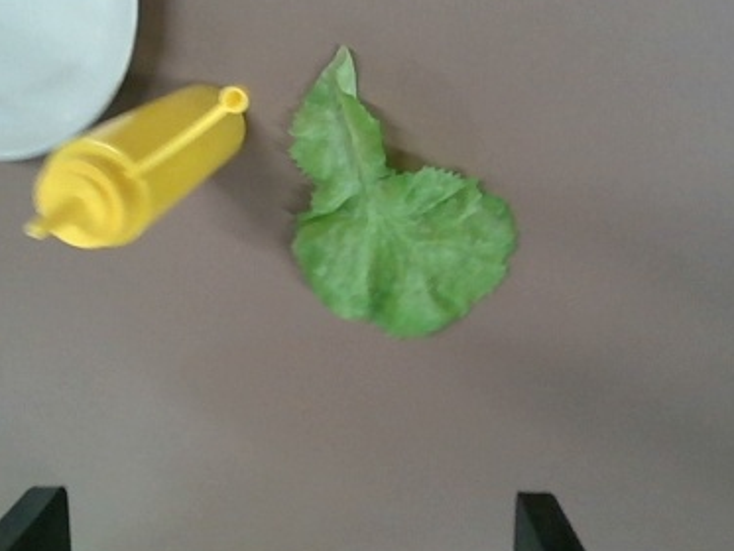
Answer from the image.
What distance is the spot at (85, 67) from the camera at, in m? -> It's roughly 0.420m from the lens.
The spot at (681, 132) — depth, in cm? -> That's 39.5cm.
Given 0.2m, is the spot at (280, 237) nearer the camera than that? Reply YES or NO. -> NO
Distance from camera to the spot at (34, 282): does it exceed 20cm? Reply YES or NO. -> YES
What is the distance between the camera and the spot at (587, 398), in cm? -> The camera is 46.8cm from the spot at (587, 398).
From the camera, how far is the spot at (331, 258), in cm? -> The camera is 43.0cm from the spot at (331, 258).
